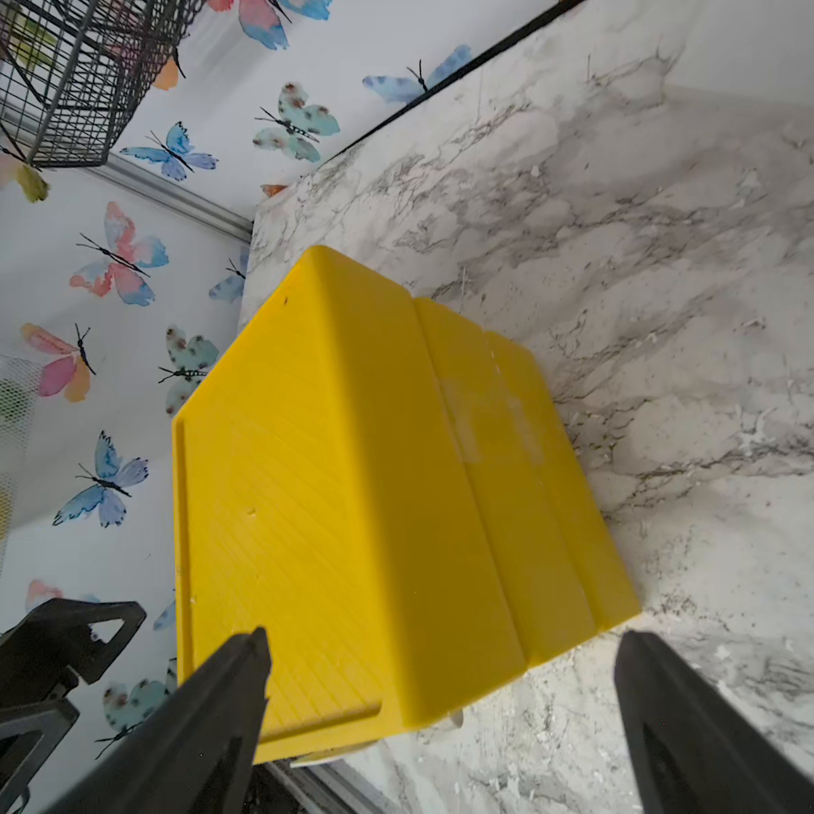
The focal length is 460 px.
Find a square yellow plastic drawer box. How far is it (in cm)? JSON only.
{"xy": [392, 527], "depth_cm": 17.9}
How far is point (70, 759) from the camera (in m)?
0.672
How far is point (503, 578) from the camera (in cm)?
21.3
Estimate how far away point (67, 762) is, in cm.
66.9
